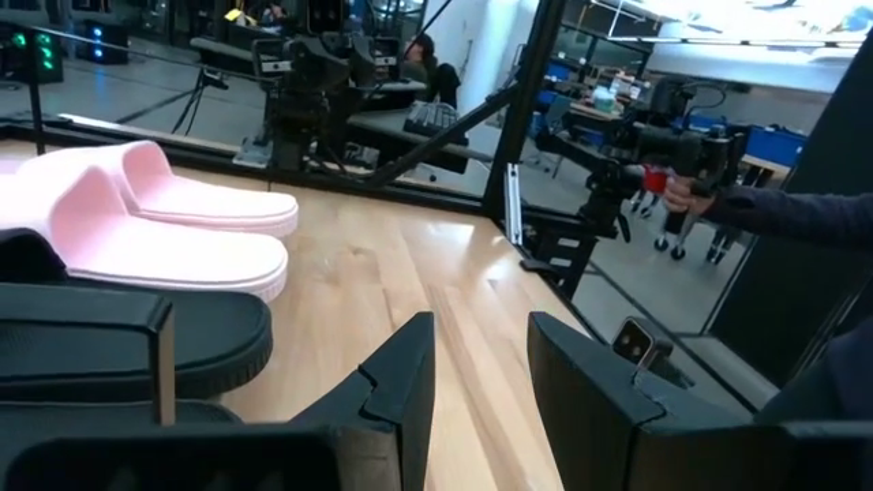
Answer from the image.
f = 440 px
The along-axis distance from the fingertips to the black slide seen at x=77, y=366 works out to seven centimetres.
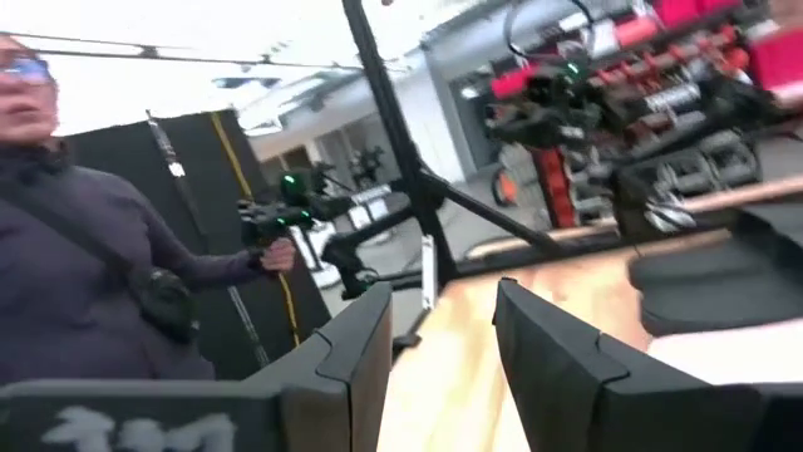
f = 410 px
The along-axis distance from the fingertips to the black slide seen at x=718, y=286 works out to twenty-three centimetres.
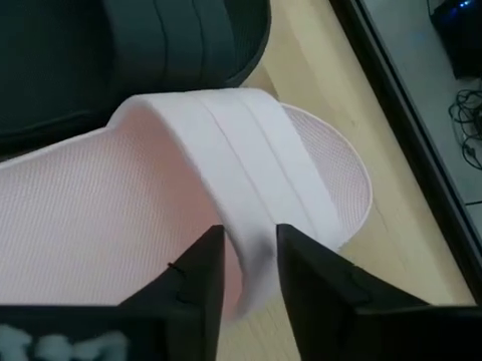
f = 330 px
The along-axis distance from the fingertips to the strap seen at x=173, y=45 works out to five centimetres.
